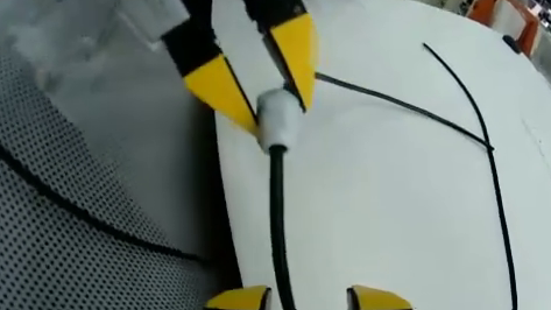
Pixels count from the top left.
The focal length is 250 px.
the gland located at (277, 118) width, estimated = 20 mm
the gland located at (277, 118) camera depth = 108 mm
